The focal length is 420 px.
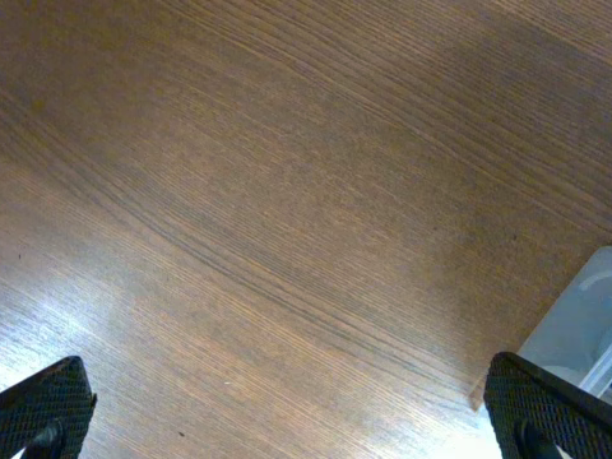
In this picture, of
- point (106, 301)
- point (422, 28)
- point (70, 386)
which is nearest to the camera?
point (70, 386)

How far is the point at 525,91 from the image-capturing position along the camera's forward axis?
11.67 inches

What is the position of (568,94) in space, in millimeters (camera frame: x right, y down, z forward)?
(184, -94, 294)

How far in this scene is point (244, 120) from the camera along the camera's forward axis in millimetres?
320

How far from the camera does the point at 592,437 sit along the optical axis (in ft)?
0.21

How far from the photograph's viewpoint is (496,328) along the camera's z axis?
1.029 ft

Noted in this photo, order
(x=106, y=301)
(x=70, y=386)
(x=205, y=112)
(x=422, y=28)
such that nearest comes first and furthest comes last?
(x=70, y=386), (x=422, y=28), (x=205, y=112), (x=106, y=301)

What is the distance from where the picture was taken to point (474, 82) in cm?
29.9

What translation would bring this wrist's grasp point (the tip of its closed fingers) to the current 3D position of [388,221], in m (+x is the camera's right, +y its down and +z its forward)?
(0.066, -0.040, 0.220)

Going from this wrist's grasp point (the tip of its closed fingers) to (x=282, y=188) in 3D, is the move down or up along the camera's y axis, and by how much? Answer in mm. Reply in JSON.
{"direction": "up", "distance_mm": 66}

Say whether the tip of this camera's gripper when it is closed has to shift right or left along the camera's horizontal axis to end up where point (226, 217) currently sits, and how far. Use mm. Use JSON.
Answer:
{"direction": "left", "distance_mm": 60}

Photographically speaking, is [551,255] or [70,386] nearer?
[70,386]

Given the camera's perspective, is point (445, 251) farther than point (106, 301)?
No

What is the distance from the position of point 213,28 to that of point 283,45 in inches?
2.24

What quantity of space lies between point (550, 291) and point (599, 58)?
16.6 cm

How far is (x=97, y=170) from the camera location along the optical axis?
0.34m

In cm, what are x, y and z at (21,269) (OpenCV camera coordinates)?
(-25.0, 3.5, 35.2)

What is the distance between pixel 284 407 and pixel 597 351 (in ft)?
0.73

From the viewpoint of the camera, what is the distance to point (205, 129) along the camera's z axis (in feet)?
1.06

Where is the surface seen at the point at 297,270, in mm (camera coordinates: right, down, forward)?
(-7, 33, 326)

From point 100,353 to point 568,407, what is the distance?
0.37 m

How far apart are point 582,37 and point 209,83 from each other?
268mm

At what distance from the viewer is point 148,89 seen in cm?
32.5

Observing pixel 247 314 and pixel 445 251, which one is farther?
pixel 247 314

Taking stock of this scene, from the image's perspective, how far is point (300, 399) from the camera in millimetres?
336

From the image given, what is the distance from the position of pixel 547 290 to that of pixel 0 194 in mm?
450

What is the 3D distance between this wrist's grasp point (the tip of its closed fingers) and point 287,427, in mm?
277
